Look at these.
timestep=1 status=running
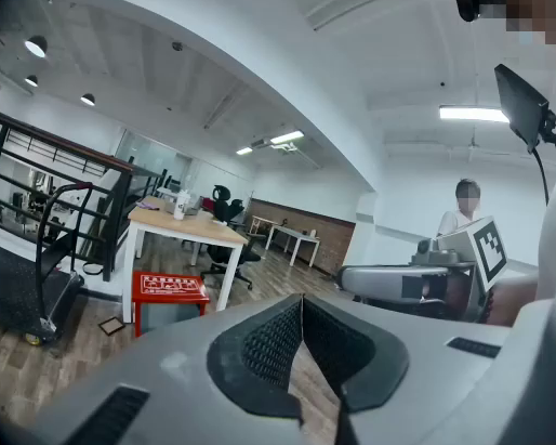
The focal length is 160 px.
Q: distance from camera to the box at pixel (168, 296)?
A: Its depth is about 0.65 meters.
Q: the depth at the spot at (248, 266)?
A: The depth is 2.90 meters.
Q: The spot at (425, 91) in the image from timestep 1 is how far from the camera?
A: The camera is 1.36 meters from the spot at (425, 91) in the image from timestep 1.
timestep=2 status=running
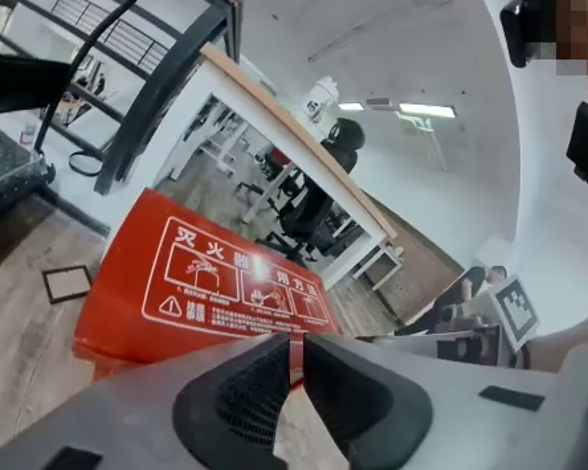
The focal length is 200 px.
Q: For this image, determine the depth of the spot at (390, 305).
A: 3.24 meters.
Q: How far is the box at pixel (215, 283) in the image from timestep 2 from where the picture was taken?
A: The camera is 0.20 meters from the box at pixel (215, 283) in the image from timestep 2.
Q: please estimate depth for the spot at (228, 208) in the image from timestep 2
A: 1.76 meters, roughly.
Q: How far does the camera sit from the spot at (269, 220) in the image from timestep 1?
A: The spot at (269, 220) in the image from timestep 1 sits about 5.82 meters away.
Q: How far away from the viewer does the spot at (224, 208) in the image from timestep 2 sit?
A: 1.70 meters.
